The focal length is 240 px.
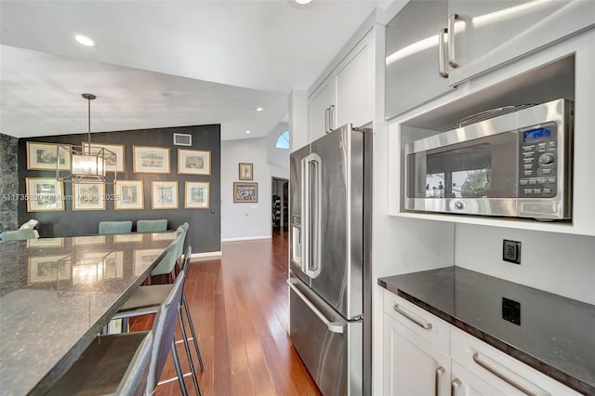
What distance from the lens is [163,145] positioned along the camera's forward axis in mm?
5336

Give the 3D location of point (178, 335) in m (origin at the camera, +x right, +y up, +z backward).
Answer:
(-1.17, -1.35, -2.38)

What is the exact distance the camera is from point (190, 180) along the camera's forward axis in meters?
5.52

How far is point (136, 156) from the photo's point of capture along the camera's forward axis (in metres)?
5.16

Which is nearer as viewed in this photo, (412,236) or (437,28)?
(437,28)

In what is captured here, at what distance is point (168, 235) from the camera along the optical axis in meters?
2.30

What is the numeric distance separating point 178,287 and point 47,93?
4002mm

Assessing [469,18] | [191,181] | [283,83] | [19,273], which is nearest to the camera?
[469,18]

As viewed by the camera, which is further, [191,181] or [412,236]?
[191,181]

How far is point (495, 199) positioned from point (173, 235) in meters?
2.42

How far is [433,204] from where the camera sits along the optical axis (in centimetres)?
113

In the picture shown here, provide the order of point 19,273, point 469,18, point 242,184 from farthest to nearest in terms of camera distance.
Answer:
point 242,184 → point 19,273 → point 469,18

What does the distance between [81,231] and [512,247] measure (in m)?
6.72

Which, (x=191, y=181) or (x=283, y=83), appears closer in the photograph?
(x=283, y=83)

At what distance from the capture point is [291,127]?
7.70 feet

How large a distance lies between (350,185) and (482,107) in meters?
0.71

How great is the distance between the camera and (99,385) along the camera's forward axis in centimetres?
85

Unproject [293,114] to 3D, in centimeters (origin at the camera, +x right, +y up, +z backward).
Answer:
(-4, 79, -230)

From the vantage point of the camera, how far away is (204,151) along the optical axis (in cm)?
561

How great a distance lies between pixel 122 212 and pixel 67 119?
194 centimetres

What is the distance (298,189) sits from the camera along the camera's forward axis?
1.93 metres

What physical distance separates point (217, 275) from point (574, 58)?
4.62 m

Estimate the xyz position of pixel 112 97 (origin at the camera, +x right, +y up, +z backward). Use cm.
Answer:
(-270, 147, -350)
